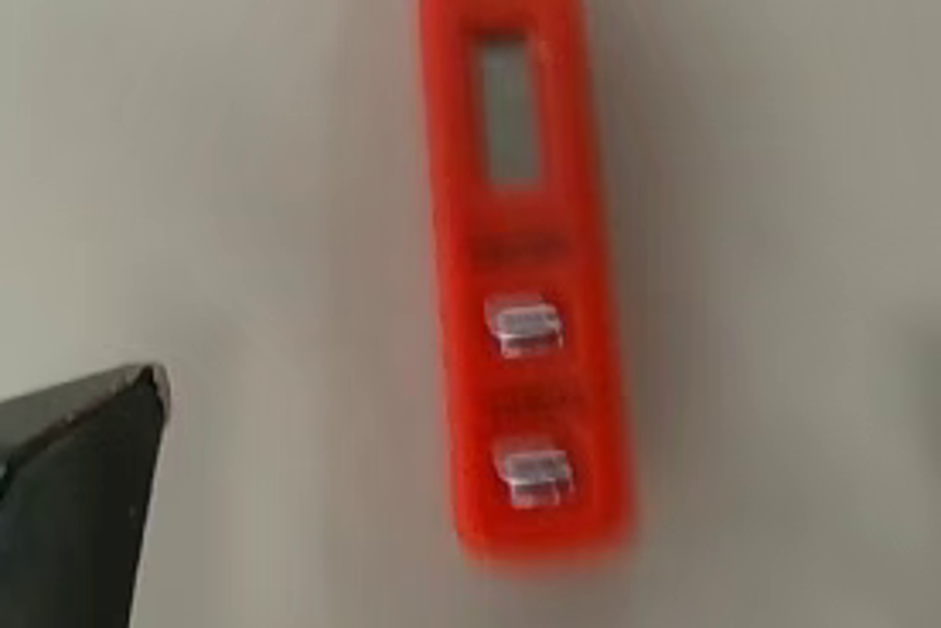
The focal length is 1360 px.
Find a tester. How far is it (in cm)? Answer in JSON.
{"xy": [502, 172], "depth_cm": 14.2}
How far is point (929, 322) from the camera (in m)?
0.147
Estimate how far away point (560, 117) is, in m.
0.143
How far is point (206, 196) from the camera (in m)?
0.154
